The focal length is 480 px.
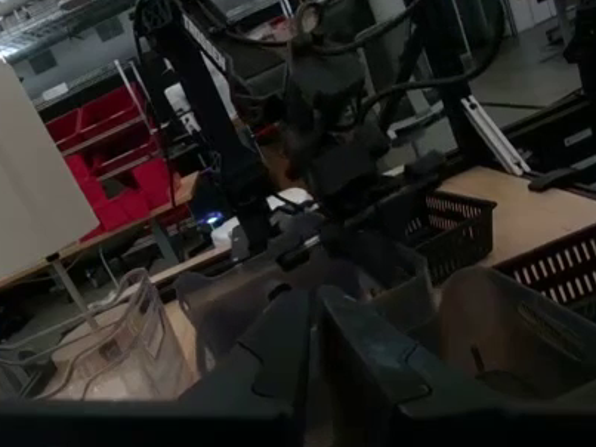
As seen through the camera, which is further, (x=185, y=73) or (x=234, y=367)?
(x=185, y=73)

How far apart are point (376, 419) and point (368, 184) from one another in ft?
1.210

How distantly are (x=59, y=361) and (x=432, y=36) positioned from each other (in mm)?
724

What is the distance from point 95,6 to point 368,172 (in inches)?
192.70

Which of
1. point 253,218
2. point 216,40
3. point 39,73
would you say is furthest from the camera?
point 39,73

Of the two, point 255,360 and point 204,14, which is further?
point 204,14

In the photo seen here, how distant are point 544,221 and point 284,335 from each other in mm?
538

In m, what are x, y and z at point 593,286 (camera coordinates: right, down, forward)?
(0.236, 0.050, 0.390)

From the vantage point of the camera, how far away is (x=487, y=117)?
77.5 centimetres

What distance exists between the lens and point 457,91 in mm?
779

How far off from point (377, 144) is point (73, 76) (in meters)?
4.904

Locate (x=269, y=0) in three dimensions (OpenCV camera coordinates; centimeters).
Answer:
(-25.7, -200.5, 431.0)

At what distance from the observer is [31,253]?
628 mm

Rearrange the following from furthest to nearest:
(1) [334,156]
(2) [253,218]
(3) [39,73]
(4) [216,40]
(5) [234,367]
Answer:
(3) [39,73] > (2) [253,218] > (4) [216,40] > (1) [334,156] > (5) [234,367]

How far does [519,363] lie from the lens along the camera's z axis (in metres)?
0.359

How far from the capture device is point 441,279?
507 mm

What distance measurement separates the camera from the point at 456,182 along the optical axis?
773 millimetres

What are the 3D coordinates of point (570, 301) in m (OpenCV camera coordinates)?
(0.219, 0.063, 0.393)

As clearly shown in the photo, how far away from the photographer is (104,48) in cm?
456.0

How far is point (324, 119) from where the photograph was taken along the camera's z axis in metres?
0.414

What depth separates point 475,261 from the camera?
0.514 m

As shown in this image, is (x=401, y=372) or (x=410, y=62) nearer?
(x=401, y=372)

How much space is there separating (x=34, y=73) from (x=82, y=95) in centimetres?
54.5
